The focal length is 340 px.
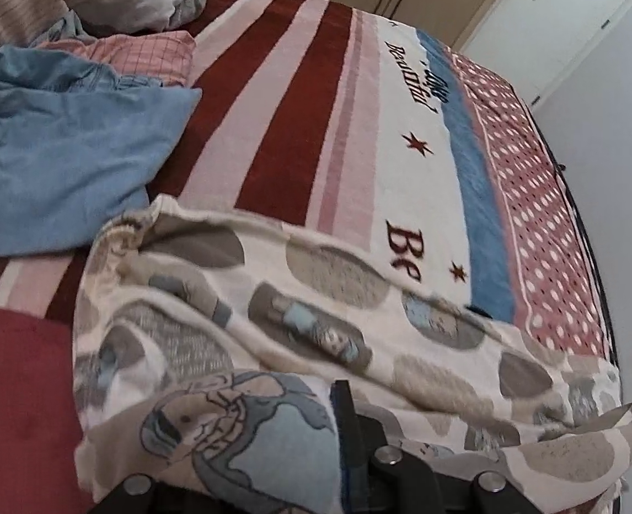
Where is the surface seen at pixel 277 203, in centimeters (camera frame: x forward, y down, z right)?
(35.6, -5.7, -4.1)

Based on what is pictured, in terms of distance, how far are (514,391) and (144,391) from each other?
1.172ft

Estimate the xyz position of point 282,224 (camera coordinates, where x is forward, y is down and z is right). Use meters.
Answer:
(0.322, -0.031, -0.032)

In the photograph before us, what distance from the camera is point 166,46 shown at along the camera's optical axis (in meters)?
0.352

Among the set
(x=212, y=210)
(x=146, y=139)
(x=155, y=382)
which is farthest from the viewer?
(x=212, y=210)

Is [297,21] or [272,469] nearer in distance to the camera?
[272,469]

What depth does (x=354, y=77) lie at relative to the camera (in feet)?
1.821

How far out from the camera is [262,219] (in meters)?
0.318

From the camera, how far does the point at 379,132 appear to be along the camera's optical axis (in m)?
0.483

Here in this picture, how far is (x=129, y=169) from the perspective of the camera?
10.55 inches

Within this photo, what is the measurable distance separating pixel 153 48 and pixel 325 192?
0.987 ft

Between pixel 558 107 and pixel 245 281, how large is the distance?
9.244 ft

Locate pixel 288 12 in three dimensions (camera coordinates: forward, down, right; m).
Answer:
(0.667, -0.604, -0.063)

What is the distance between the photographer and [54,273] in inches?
9.58

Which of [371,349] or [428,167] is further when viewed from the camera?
[428,167]

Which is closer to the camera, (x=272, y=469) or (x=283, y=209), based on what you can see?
(x=272, y=469)

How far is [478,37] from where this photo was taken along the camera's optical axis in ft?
6.004

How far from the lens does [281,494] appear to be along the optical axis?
0.056 m

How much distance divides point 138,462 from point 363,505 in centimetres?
6.5

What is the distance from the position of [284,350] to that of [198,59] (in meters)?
0.489

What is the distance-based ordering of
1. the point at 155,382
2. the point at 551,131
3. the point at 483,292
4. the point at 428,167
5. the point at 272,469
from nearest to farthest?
1. the point at 272,469
2. the point at 155,382
3. the point at 483,292
4. the point at 428,167
5. the point at 551,131

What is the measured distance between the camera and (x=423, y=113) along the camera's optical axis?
0.563m

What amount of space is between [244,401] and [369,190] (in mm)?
364
